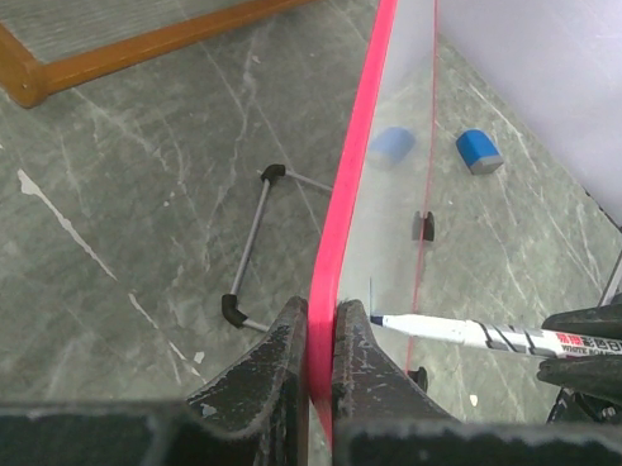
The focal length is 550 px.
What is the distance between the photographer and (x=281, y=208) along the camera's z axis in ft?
1.567

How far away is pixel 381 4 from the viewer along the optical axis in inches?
7.77

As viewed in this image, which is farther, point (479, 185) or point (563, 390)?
point (479, 185)

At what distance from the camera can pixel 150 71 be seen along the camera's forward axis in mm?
485

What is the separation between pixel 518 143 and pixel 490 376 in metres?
0.365

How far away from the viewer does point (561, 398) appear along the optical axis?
0.519 meters

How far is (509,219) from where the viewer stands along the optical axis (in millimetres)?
629

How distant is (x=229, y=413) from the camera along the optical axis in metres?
0.075

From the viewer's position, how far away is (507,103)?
32.57 inches

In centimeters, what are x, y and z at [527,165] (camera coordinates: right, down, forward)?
(28.9, -9.0, 71.0)

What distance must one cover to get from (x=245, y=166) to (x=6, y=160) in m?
0.177

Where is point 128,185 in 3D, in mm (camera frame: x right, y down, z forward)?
(-135, -35, 420)

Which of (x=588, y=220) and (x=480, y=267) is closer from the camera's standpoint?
(x=480, y=267)

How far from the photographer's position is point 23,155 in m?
0.393

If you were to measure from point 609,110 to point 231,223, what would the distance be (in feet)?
1.930

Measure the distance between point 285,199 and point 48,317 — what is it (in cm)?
21.2

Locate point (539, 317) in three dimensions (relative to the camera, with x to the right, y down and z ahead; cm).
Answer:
(24.5, 9.0, 56.7)

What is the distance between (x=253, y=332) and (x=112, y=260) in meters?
0.111

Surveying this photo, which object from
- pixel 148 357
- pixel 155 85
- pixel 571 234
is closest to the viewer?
pixel 148 357

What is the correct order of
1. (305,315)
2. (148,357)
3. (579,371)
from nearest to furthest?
1. (305,315)
2. (579,371)
3. (148,357)

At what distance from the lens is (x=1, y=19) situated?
44.1 centimetres

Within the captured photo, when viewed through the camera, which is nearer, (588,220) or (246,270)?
(246,270)

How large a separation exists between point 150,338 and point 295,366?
29.5 cm
